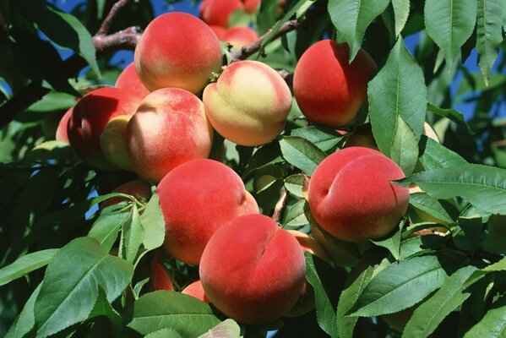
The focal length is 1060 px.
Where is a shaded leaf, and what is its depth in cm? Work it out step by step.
Pixel: (301, 153)
Opposite edges: (280, 140), (318, 164)
Size in pixels = sqrt((318 - 280)^2 + (164 - 140)^2) = 45 px
True size ≈ 3.3 cm
Distance from the camera = focal length * true size / size in pixels = 1060 * 3.3 / 45 = 77.7 cm
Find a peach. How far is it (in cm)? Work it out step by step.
Pixel: (253, 269)
Opposite edges: (235, 218), (270, 320)
Size in pixels = sqrt((270 - 235)^2 + (320 - 218)^2) = 108 px
True size ≈ 7.2 cm
Distance from the camera = focal length * true size / size in pixels = 1060 * 7.2 / 108 = 70.7 cm
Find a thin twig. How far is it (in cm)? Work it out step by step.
Pixel: (280, 206)
Opposite edges: (275, 221), (285, 188)
Size in pixels = sqrt((285 - 275)^2 + (221 - 188)^2) = 34 px
True size ≈ 2.6 cm
Distance from the camera = focal length * true size / size in pixels = 1060 * 2.6 / 34 = 81.1 cm
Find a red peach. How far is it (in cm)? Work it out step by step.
Pixel: (200, 205)
Opposite edges: (168, 252), (227, 166)
Size in pixels = sqrt((227 - 168)^2 + (252 - 166)^2) = 104 px
True size ≈ 7.4 cm
Distance from the camera = focal length * true size / size in pixels = 1060 * 7.4 / 104 = 75.4 cm
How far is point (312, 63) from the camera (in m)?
0.819
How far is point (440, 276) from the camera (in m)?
0.686
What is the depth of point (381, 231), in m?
0.724
